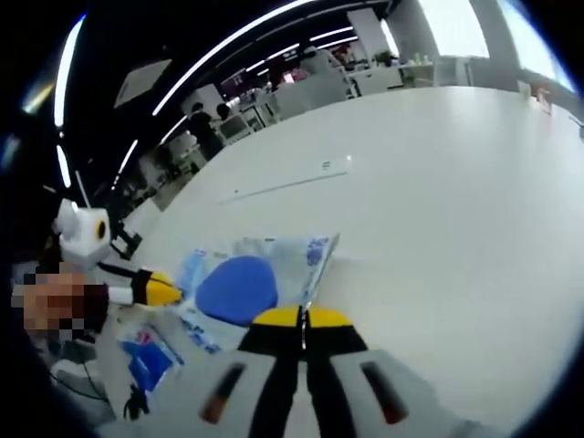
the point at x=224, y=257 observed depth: 0.22 m
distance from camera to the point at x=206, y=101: 4.33 m
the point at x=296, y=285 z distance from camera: 0.13 m
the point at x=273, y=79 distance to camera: 2.24 m
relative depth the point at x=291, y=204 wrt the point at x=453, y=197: 0.11 m
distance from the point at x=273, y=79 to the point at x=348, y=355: 3.09 m
